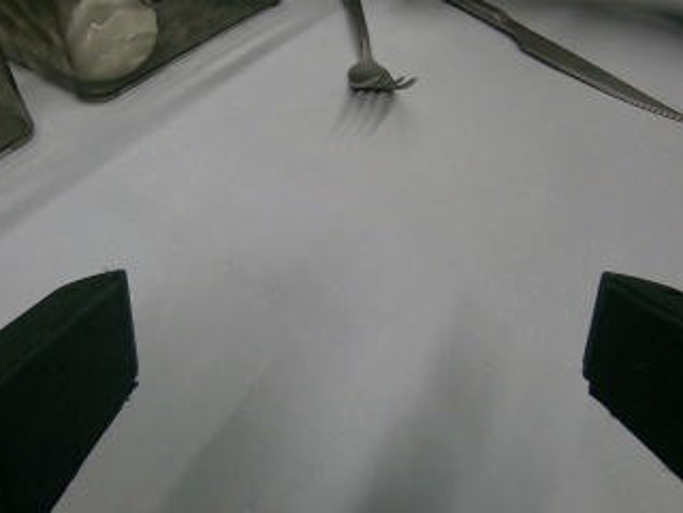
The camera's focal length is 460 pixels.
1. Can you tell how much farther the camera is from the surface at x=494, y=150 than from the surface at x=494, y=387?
7.4cm
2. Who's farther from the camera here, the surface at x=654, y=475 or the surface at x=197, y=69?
the surface at x=197, y=69
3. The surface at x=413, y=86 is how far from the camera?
23.9cm
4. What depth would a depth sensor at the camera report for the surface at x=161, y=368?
12.8cm
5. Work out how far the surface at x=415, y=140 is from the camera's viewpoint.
21.1cm
